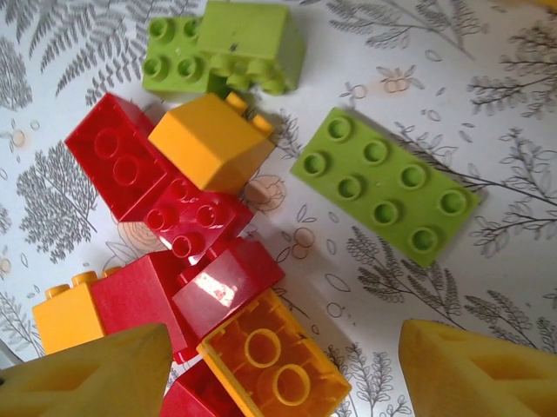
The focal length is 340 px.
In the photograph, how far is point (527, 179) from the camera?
0.122 meters

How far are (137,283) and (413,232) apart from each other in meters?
0.104

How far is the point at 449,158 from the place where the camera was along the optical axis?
12.9 cm

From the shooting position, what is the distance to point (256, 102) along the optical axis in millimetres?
151

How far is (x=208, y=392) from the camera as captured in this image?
125mm

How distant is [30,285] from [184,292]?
0.391 ft

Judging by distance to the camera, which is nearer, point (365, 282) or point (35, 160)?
point (365, 282)

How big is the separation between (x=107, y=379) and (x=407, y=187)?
10.3 cm

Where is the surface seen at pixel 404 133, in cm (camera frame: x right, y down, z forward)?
(4.9, -3.0, 13.4)

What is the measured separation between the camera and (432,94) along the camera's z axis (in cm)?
13.1

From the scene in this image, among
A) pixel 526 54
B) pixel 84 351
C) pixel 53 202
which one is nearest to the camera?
pixel 84 351

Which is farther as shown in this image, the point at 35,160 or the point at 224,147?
the point at 35,160

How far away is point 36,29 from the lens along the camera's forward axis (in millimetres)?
188

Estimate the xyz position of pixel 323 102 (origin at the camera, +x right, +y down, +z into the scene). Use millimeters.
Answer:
(18, -44, 143)

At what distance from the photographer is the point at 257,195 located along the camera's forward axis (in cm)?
15.0

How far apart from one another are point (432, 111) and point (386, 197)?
0.040 meters

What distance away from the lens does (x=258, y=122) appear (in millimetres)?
138
